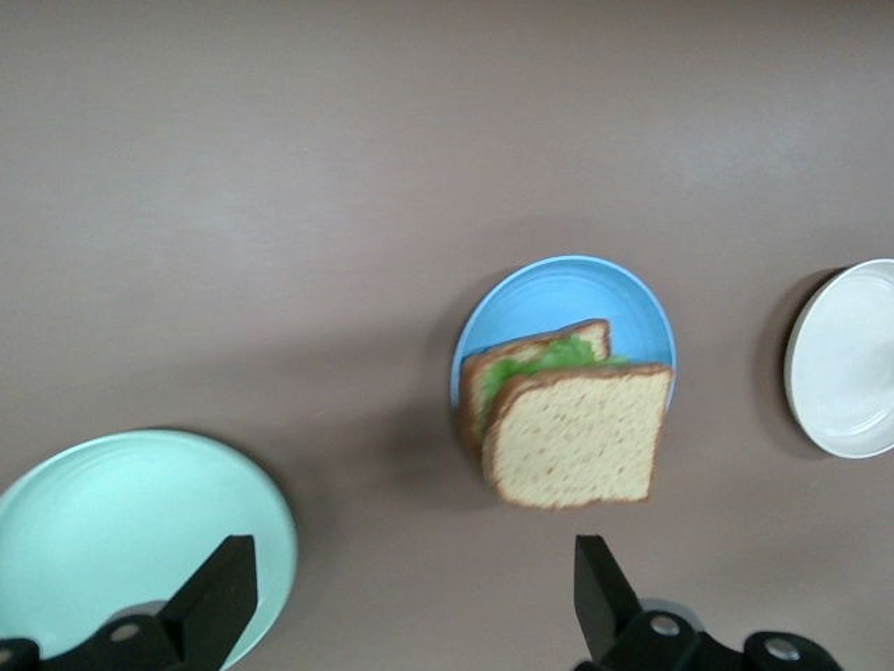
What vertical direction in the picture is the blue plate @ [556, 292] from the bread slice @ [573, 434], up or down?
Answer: up
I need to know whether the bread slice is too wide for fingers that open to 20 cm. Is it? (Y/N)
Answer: N
